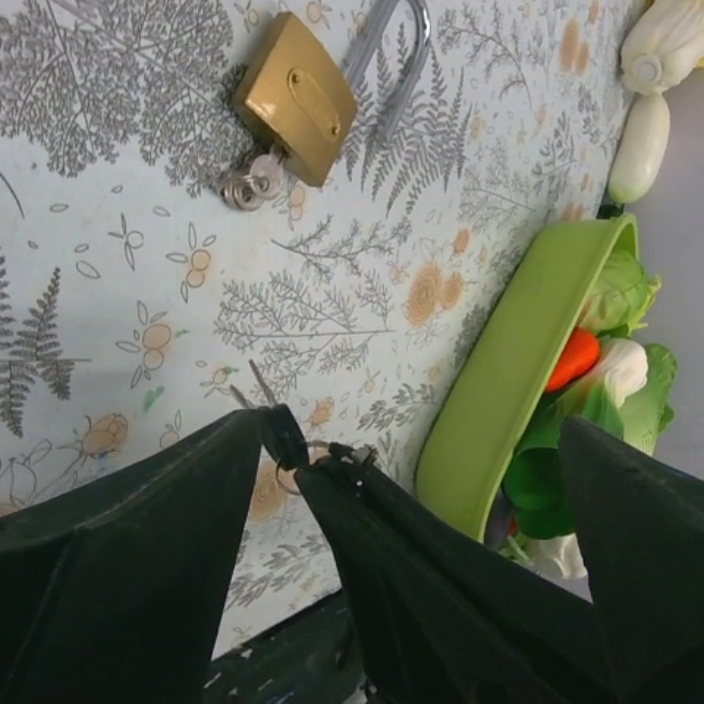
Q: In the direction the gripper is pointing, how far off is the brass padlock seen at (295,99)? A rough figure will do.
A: Around 0.15 m to go.
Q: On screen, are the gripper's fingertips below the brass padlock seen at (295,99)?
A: Yes.
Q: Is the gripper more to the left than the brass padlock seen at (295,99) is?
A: no
